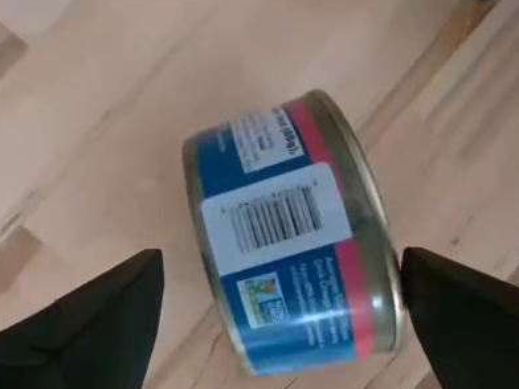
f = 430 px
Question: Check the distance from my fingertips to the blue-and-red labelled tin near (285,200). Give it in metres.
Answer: The blue-and-red labelled tin near (285,200) is 0.020 metres away.

